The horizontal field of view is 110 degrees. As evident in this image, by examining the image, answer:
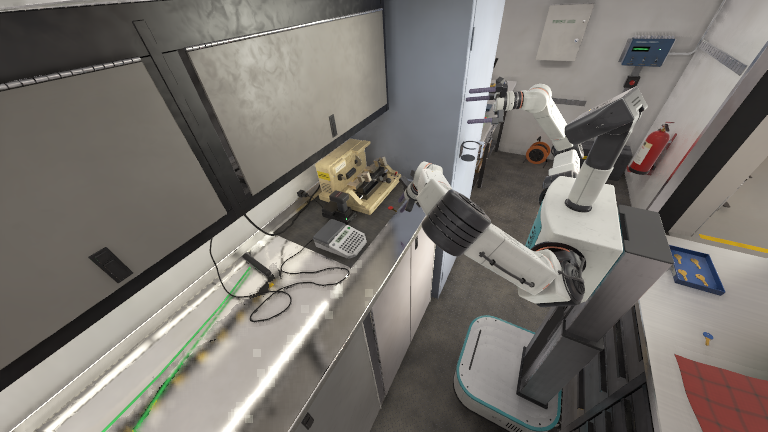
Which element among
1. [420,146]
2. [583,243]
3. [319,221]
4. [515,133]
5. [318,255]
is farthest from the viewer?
[515,133]

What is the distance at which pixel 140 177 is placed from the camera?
507 mm

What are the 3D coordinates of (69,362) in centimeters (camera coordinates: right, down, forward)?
(-84.3, 39.3, 73.2)

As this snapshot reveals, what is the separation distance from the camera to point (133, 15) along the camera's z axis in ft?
1.470

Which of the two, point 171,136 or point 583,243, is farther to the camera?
point 583,243

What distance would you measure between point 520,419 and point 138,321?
1602 mm

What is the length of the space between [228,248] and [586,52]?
3.624 m

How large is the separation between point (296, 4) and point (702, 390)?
1544 mm

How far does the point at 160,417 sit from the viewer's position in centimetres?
70.4

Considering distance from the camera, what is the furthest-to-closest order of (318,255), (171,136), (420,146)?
(420,146), (318,255), (171,136)

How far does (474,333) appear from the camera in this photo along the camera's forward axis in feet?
5.273

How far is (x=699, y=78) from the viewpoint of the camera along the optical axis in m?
2.227

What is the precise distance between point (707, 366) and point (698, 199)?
2.197m

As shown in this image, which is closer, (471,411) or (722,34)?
(471,411)

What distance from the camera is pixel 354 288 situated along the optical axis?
3.179 ft

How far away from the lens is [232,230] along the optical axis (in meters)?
1.063

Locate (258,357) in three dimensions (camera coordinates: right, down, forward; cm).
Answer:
(-37.0, 41.8, 80.5)

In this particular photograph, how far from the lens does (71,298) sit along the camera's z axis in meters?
0.467

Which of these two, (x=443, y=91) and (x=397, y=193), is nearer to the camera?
(x=443, y=91)

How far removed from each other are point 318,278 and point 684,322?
1.274 metres

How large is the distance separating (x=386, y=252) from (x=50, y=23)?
37.34 inches

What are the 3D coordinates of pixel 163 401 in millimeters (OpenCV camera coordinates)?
(-591, 498, 732)

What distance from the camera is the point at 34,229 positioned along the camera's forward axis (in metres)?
0.409
